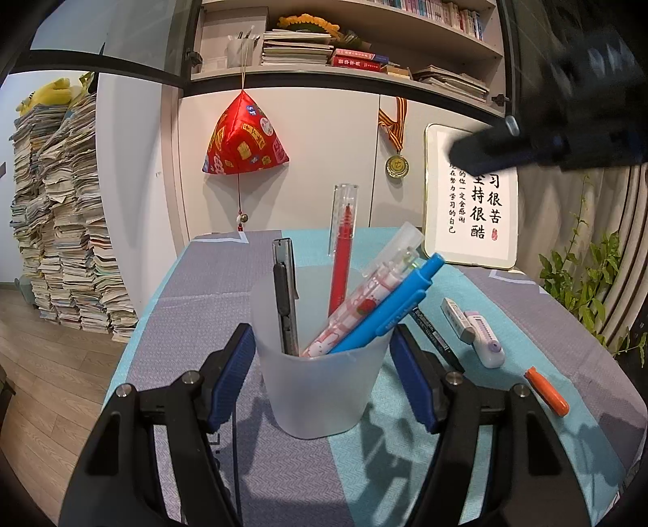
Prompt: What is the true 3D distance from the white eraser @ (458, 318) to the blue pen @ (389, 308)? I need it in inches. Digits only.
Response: 6.9

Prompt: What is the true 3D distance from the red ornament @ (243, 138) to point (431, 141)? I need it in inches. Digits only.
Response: 13.2

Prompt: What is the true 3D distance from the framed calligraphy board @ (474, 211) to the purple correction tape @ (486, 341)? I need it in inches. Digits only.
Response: 9.5

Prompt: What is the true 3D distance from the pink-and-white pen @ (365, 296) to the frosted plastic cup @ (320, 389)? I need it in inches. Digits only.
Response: 1.9

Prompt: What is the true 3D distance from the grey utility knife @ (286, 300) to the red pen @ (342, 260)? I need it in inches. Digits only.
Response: 1.5

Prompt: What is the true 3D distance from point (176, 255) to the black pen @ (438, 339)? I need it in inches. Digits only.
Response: 24.8

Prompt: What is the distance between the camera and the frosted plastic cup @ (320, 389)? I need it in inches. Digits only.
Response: 4.0

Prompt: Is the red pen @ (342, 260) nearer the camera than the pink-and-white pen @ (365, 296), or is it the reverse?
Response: pink-and-white pen

